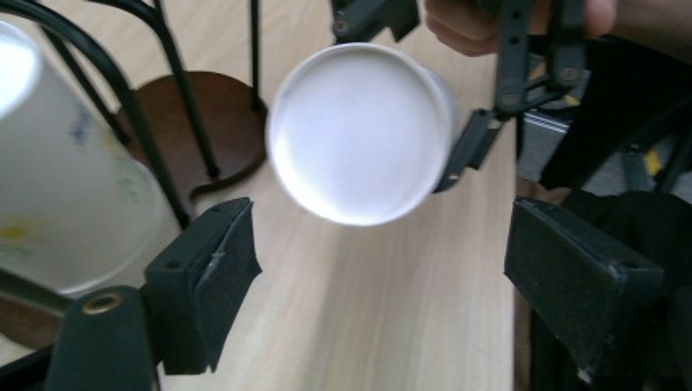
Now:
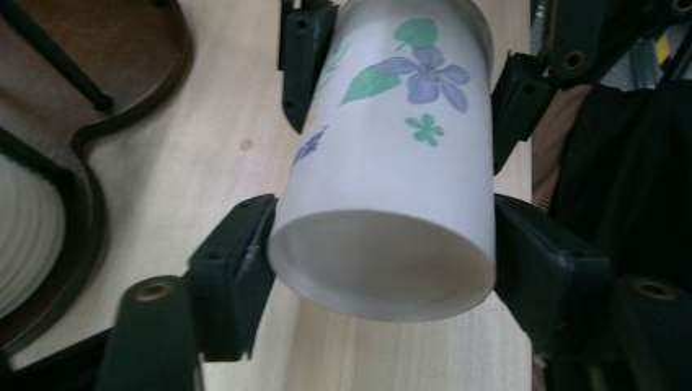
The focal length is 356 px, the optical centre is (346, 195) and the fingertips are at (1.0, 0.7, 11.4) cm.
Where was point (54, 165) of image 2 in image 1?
[183, 209]
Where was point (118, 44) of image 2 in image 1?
[227, 134]
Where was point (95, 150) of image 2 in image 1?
[200, 202]
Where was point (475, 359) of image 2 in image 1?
[467, 387]
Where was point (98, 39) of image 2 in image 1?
[213, 129]
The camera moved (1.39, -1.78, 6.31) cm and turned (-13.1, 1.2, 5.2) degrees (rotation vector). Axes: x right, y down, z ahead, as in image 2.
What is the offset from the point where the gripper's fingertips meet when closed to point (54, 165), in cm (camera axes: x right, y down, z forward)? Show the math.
In image 1: (183, 209)
Lens distortion: small
With the camera's turn undone = (183, 209) rotated by (13.1, -1.2, -5.2) degrees = (170, 142)
Parallax in x = 170 - 54 = 116 px
Pixels from centre = 170 - 346 = -176 px
Depth = (focal length × move right - pixels from centre × move ahead) / parallax = (356 × 1.39 - (-176) × 6.31) / 116 = (494.84 - (-1110.56)) / 116 = 1605.4 / 116 = 13.8 cm
Right of the camera ≈ -11.5 cm
Down from the camera ≈ -1.2 cm
From the fingertips = (right, down, depth) - fingertips = (-11.5, -1.2, 13.8) - (1.0, 0.7, 11.4) = (-12.5, -1.9, 2.4) cm
Is that point where the fingertips would close? no
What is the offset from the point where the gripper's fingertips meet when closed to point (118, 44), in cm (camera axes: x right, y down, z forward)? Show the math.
In image 1: (227, 134)
Lens distortion: small
With the camera's turn undone = (227, 134) rotated by (13.1, -1.2, -5.2) degrees = (201, 57)
Parallax in x = 201 - 118 = 83 px
Pixels from centre = 201 - 346 = -145 px
Depth = (focal length × move right - pixels from centre × move ahead) / parallax = (356 × 1.39 - (-145) × 6.31) / 83 = (494.84 - (-914.95)) / 83 = 1409.79 / 83 = 17.0 cm
Right of the camera = (x - centre x) × depth / focal length = (118 - 346) × 17.0 / 356 = -10.9 cm
Down from the camera = (y - centre y) × depth / focal length = (44 - 195) × 17.0 / 356 = -7.2 cm
From the fingertips = (right, down, depth) - fingertips = (-10.9, -7.2, 17.0) - (1.0, 0.7, 11.4) = (-11.9, -7.9, 5.6) cm
Is that point where the fingertips would close? no
